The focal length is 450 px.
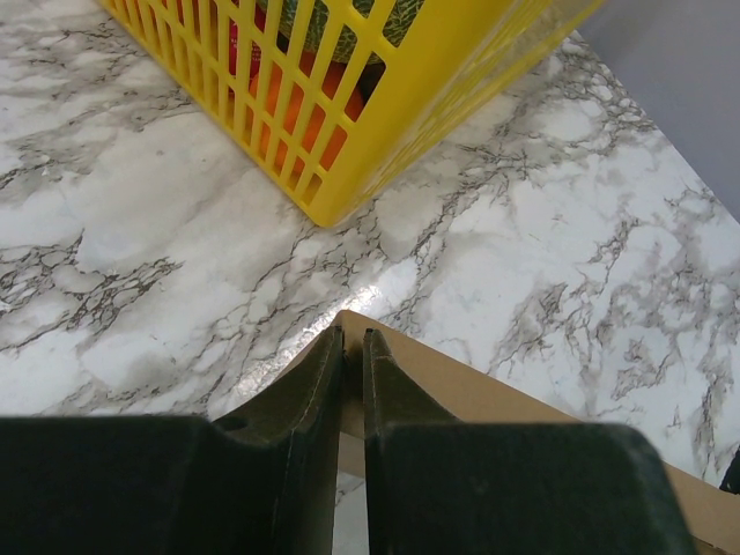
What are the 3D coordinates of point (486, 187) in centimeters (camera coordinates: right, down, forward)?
(10.0, -8.4, 39.9)

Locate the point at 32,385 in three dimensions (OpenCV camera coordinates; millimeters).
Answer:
(-175, 53, 230)

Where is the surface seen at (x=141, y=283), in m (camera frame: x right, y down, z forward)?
(-0.137, 0.000, 0.267)

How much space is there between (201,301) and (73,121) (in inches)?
5.69

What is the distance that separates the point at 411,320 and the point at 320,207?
0.337ft

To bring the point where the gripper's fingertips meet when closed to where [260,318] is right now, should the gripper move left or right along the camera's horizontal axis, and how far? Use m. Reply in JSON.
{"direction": "left", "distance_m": 0.064}

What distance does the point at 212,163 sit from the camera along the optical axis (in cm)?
31.2

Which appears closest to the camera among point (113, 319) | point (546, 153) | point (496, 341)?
point (113, 319)

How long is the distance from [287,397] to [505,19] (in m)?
0.136

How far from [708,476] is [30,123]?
22.13 inches

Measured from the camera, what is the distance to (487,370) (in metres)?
0.332

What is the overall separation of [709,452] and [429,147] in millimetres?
349

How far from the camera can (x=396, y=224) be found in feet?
1.146

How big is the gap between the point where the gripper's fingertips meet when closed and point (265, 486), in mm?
98

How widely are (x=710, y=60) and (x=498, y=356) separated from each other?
462 mm

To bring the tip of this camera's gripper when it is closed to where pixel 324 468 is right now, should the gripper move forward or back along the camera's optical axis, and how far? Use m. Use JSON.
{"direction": "back", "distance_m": 0.050}

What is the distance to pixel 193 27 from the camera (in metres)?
0.251

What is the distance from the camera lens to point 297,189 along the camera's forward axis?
0.958ft

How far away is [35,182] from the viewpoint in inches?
10.47

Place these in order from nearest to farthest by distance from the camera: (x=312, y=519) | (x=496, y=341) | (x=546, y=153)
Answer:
(x=312, y=519) < (x=496, y=341) < (x=546, y=153)

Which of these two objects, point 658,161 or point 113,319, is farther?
point 658,161

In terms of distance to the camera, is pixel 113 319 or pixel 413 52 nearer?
pixel 413 52

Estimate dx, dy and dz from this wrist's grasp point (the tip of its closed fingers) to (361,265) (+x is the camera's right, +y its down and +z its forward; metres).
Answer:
(-0.002, -0.031, 0.177)

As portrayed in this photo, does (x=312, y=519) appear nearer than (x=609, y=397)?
Yes

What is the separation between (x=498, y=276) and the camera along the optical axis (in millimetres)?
368

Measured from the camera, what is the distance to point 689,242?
0.481 m

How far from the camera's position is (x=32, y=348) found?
0.774 ft
